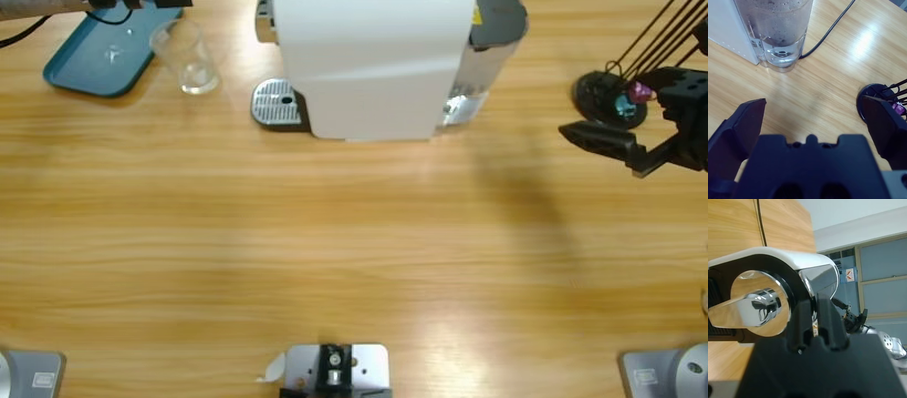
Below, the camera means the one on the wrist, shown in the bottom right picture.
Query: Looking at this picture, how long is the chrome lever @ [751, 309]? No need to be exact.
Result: Around 0.06 m
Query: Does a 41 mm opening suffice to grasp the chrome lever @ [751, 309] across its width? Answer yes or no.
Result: Yes
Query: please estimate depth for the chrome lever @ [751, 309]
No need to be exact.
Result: Around 0.11 m
